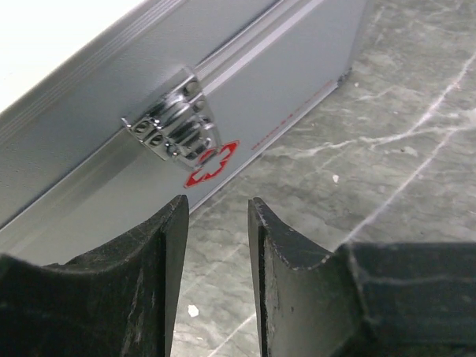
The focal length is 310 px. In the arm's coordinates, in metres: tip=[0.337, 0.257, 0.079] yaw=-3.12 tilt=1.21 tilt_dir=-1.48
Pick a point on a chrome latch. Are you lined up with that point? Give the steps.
Chrome latch: pixel (169, 133)
Where the gripper would land, going straight down: (243, 221)
Gap right in the image: about -0.011 m
Gap up in the image: about 0.015 m
Image right, in the arm's axes = (cos(yaw), sin(yaw)) = (cos(-3.12), sin(-3.12)) = (-1.000, -0.022)
Image up, in the arm's axes = (-sin(yaw), cos(yaw)) = (0.022, -1.000)
Move = gap right * image right + gap up * image up = -0.011 * (-1.000, -0.022) + 0.015 * (0.022, -1.000) = (0.011, -0.015) m
Target = tip + move = (0.337, 0.257) + (0.011, -0.015) = (0.348, 0.242) m
Distance to move = sqrt(0.011^2 + (-0.015)^2) = 0.019 m
Lined up (within 0.02 m)? 0.019 < 0.02, so yes
